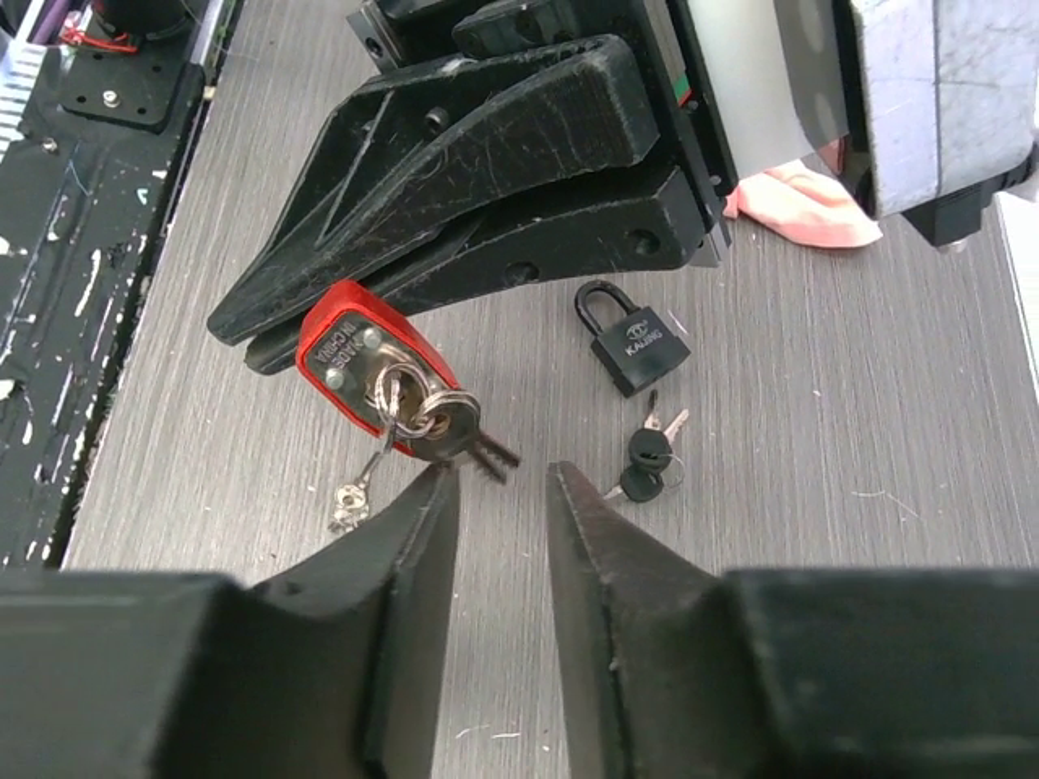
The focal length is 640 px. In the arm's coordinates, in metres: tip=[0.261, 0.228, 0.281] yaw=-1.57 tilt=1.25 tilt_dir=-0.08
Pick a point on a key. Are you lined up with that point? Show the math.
Key: pixel (456, 434)
Spot straight below the gripper: (402, 575)
Error right in the picture: about -0.014 m (as if seen from straight overhead; perspective puts the point's pixel right of the landing spot)
Error up in the picture: about 0.001 m
Picture right, in the arm's axes = (cos(yaw), sin(yaw)) = (cos(-1.57), sin(-1.57)) = (0.001, -1.000)
Picture up, in the arm's axes = (-sin(yaw), cos(yaw)) = (1.000, 0.001)
Move = error right * picture right + error up * picture up = -0.014 * (0.001, -1.000) + 0.001 * (1.000, 0.001) = (0.001, 0.014) m
Goal = tip + move = (0.261, 0.228) + (0.001, 0.014) = (0.262, 0.242) m
Distance to move = sqrt(0.001^2 + 0.014^2) = 0.014 m
Lined up (within 0.02 m)? 0.014 < 0.02, so yes
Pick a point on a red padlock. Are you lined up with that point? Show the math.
Red padlock: pixel (354, 333)
Spot straight below the gripper: (402, 575)
Error right in the picture: about -0.035 m
Error up in the picture: about 0.016 m
Picture right, in the arm's axes = (cos(yaw), sin(yaw)) = (cos(-1.57), sin(-1.57)) = (0.001, -1.000)
Picture up, in the arm's axes = (-sin(yaw), cos(yaw)) = (1.000, 0.001)
Move = error right * picture right + error up * picture up = -0.035 * (0.001, -1.000) + 0.016 * (1.000, 0.001) = (0.016, 0.035) m
Goal = tip + move = (0.261, 0.228) + (0.016, 0.035) = (0.277, 0.263) m
Distance to move = sqrt(0.016^2 + 0.035^2) = 0.038 m
Lined up (within 0.02 m)? 0.038 >= 0.02, so no
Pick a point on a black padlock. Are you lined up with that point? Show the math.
Black padlock: pixel (637, 349)
Spot straight below the gripper: (402, 575)
Error right in the picture: about 0.151 m
Error up in the picture: about 0.154 m
Picture right, in the arm's axes = (cos(yaw), sin(yaw)) = (cos(-1.57), sin(-1.57)) = (0.001, -1.000)
Picture up, in the arm's axes = (-sin(yaw), cos(yaw)) = (1.000, 0.001)
Move = error right * picture right + error up * picture up = 0.151 * (0.001, -1.000) + 0.154 * (1.000, 0.001) = (0.154, -0.151) m
Goal = tip + move = (0.261, 0.228) + (0.154, -0.151) = (0.415, 0.077) m
Distance to move = sqrt(0.154^2 + (-0.151)^2) = 0.216 m
Lined up (within 0.02 m)? 0.216 >= 0.02, so no
